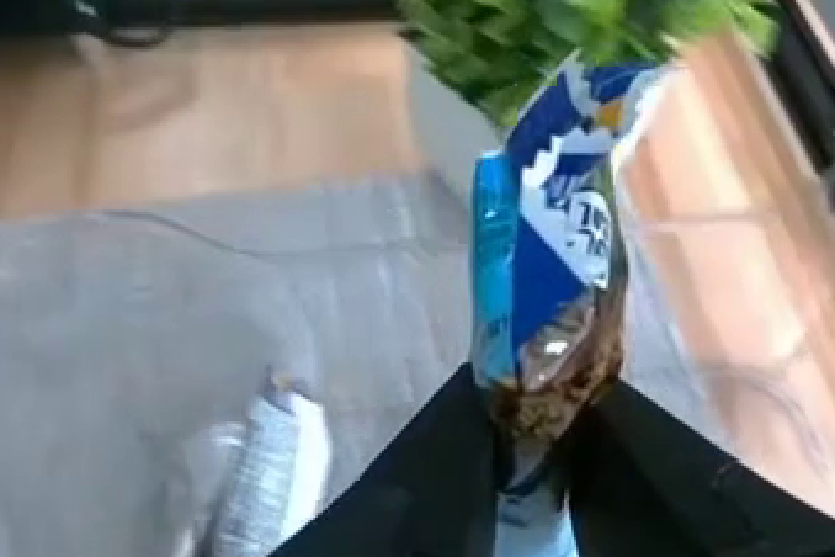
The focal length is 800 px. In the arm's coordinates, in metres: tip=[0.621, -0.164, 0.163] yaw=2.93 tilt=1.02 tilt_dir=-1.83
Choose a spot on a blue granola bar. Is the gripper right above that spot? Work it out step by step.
Blue granola bar: at (550, 267)
Spot straight below the gripper: (524, 392)
Gap right in the image: about -0.002 m
Gap up in the image: about -0.001 m
Image right, in the arm's axes = (cos(yaw), sin(yaw)) = (cos(2.93), sin(2.93)) = (-0.978, 0.210)
Image up, in the arm's axes = (-sin(yaw), cos(yaw)) = (-0.210, -0.978)
Move = gap right * image right + gap up * image up = -0.002 * (-0.978, 0.210) + (-0.001) * (-0.210, -0.978) = (0.002, 0.001) m
Target = tip + move = (0.621, -0.164) + (0.002, 0.001) = (0.623, -0.163) m
Length of the move = sqrt(0.002^2 + 0.001^2) = 0.002 m
Lined up (within 0.02 m)? 0.002 < 0.02, so yes
